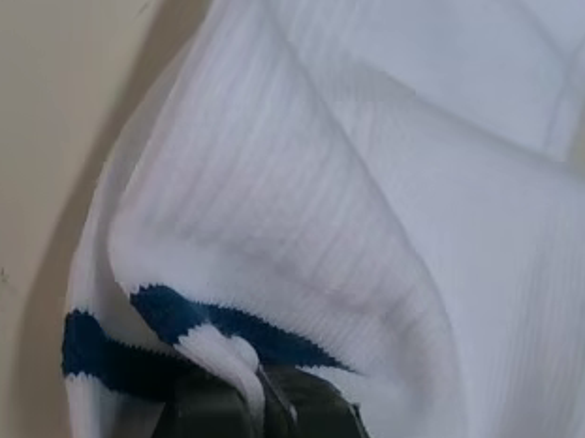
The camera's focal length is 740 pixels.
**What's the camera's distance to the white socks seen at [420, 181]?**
0.121 metres.

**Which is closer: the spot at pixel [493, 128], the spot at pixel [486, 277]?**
The spot at pixel [486, 277].

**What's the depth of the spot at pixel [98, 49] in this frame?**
0.146 metres.

